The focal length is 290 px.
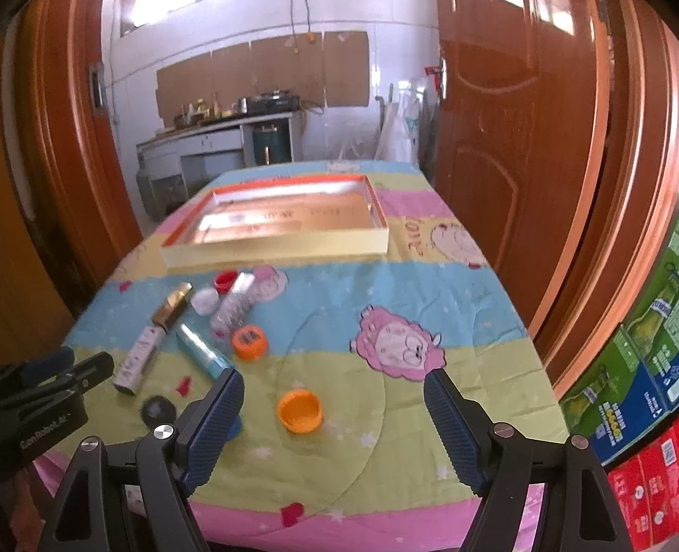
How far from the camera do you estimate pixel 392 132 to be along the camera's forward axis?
55.54 inches

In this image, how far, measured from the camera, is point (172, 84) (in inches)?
67.47

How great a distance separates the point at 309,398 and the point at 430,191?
0.486 meters

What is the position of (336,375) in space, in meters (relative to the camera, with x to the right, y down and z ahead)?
(-0.003, 0.075, 0.208)

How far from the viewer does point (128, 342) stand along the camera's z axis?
23.3 cm

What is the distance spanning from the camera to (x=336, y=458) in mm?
154

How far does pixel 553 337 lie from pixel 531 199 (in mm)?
319

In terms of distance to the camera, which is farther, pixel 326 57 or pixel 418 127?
pixel 326 57

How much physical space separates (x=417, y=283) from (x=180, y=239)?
33.7 centimetres

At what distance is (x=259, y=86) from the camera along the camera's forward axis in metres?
1.808

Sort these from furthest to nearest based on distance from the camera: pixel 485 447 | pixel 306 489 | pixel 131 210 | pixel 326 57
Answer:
pixel 326 57 → pixel 131 210 → pixel 306 489 → pixel 485 447

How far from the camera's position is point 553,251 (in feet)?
1.546

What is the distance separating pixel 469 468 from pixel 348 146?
1542 millimetres

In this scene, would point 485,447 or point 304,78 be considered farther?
point 304,78

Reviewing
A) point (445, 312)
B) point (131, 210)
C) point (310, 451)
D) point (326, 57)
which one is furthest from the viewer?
point (326, 57)

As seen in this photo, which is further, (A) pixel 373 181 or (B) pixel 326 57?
(B) pixel 326 57

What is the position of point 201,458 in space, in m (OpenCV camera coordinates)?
(-0.042, 0.054, 0.065)

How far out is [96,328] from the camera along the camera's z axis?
247mm

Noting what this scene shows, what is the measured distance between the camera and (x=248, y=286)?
275 millimetres

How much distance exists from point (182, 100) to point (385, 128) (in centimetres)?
172.4

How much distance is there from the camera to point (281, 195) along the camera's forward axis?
51.5 cm

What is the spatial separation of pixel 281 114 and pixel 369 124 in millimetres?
770

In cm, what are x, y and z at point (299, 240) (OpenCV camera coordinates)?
(-4.7, -4.1, 32.8)
